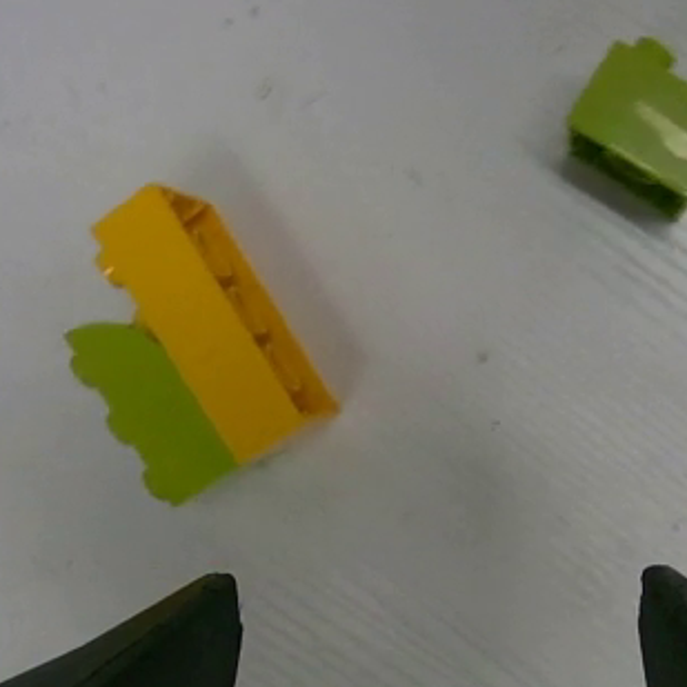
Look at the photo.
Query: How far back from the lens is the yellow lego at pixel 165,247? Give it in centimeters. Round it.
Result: approximately 19 cm
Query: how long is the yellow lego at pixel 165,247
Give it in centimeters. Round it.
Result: approximately 6 cm
